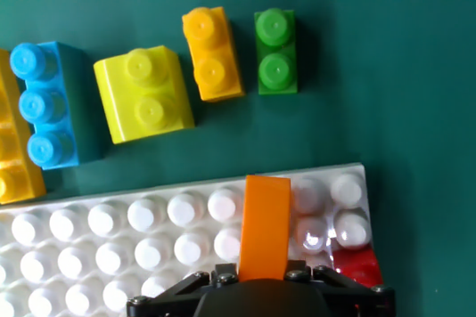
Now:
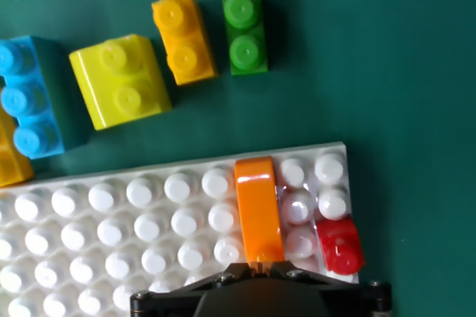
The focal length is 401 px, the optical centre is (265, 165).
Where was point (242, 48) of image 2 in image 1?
[273, 66]
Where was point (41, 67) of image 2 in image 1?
[64, 73]
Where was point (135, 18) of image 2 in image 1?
[165, 31]
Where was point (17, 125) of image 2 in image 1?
[33, 133]
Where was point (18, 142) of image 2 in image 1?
[31, 149]
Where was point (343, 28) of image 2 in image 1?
[379, 52]
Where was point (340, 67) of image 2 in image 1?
[373, 92]
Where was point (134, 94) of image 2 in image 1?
[156, 107]
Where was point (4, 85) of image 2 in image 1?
[24, 89]
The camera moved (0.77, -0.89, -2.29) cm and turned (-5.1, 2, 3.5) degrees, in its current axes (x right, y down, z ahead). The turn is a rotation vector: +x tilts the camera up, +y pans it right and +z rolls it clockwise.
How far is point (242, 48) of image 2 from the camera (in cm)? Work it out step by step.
Same point in image 1: (273, 66)
Lens distortion: small
Without the rotation = (273, 66) rotated by (5.1, -2, -3.5) degrees = (252, 27)
Shift in y = 27 - 48 = -21 px
Pixels from centre = 27 - 165 = -138 px
Depth = (focal length × move down - pixels from centre × move ahead) / shift = (401 × (-0.89) - (-138) × (-2.29)) / (-21) = (-356.89 - 316.02) / (-21) = -672.91 / (-21) = 32.0 cm
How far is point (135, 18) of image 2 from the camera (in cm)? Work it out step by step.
Same point in image 1: (165, 31)
Lens distortion: small
Without the rotation = (165, 31) rotated by (5.1, -2, -3.5) degrees = (137, -4)
Shift in y = -4 - 18 = -22 px
Pixels from centre = -4 - 165 = -169 px
Depth = (focal length × move down - pixels from centre × move ahead) / shift = (401 × (-0.89) - (-169) × (-2.29)) / (-22) = (-356.89 - 387.01) / (-22) = -743.9 / (-22) = 33.8 cm
